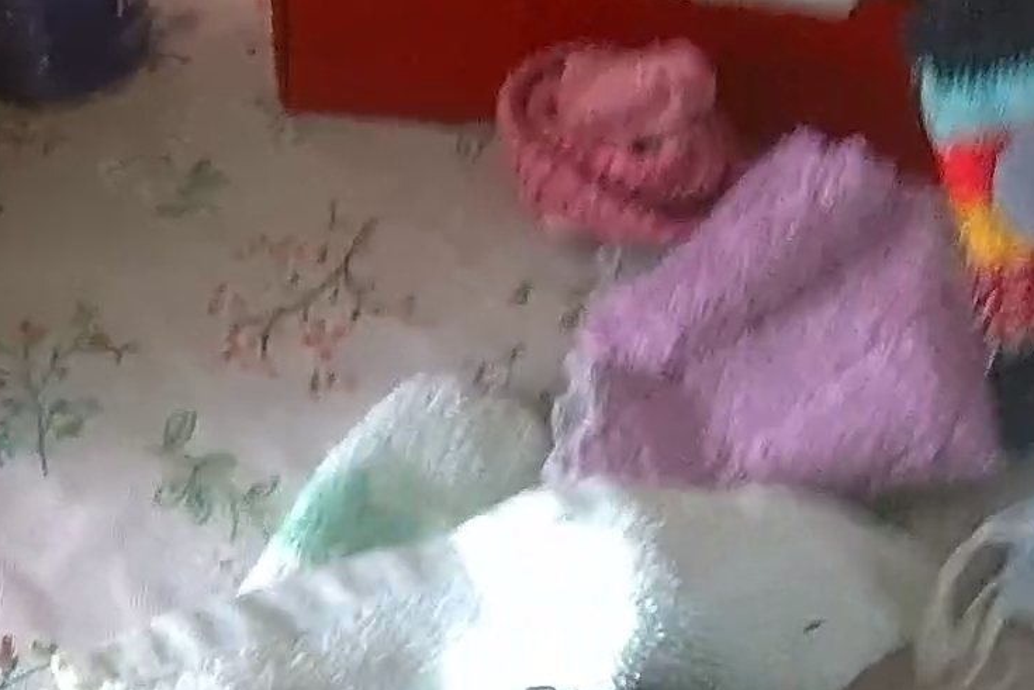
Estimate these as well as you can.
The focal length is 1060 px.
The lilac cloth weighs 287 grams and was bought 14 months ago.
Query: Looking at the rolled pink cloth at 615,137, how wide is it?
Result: 2.1 in
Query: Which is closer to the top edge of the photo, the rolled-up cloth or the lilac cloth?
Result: The rolled-up cloth is closer to the top edge.
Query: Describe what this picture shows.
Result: A rolled pink cloth, a fuzzy lilac cloth and white and pale green fuzzy material lie on a floral-patterned surface, with a red object behind them and a multicoloured striped item at the right.
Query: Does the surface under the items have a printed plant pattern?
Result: Yes, it does.
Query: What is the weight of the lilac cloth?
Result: 287 grams
